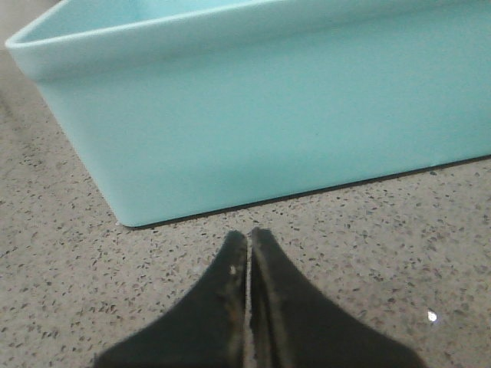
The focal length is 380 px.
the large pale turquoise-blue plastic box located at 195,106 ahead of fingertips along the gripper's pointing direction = 58 mm.
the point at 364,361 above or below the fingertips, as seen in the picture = Below.
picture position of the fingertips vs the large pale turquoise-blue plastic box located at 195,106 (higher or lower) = Lower.
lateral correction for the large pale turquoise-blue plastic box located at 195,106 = Left.
